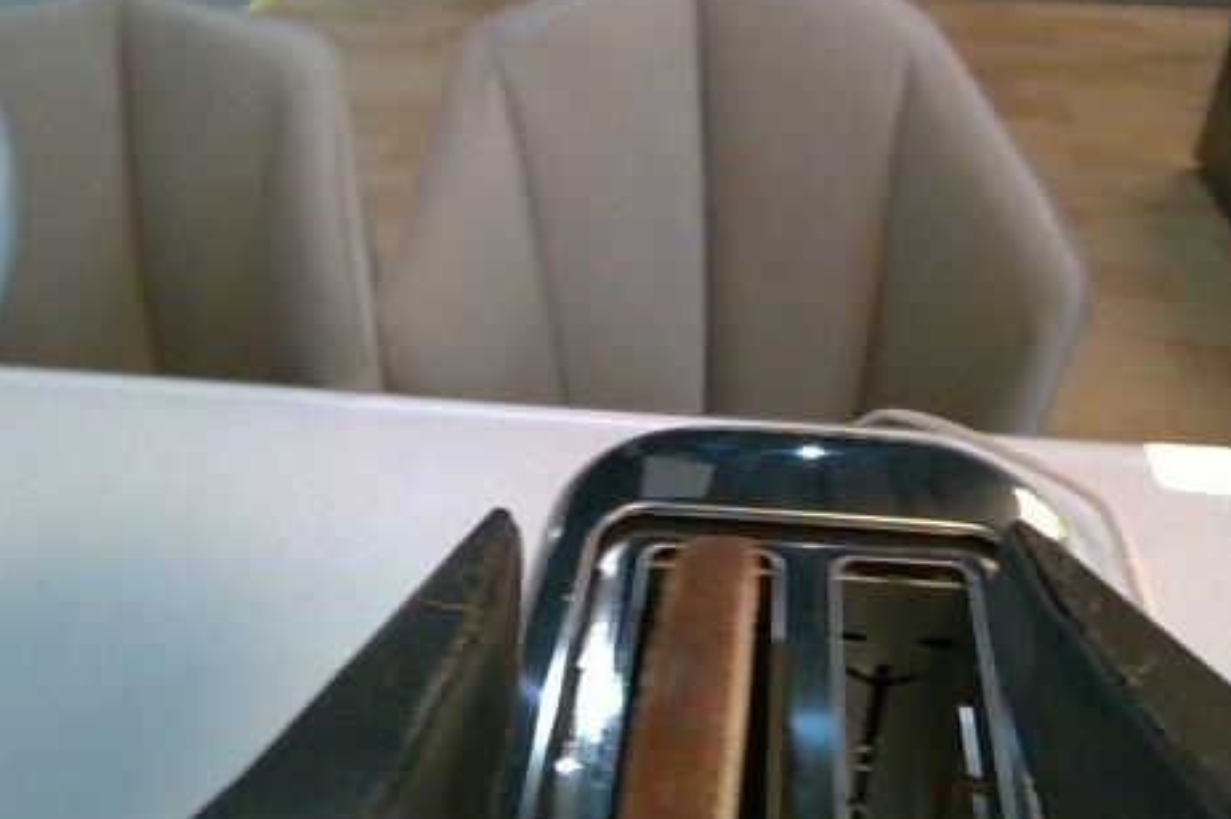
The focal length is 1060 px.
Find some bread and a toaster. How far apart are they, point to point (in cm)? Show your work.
Bread: at (689, 732), depth ≈ 21.4 cm
Toaster: at (796, 676), depth ≈ 26.3 cm
Difference across the image ≈ 2.8 cm
Depth difference = 26.3 − 21.4 = 4.9 cm
Distance = √(difference across the image² + depth difference²) = √(2.8² + 4.9²) = 5.6 cm
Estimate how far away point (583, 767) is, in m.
0.247
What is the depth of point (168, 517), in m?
0.579
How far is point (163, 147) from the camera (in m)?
0.762
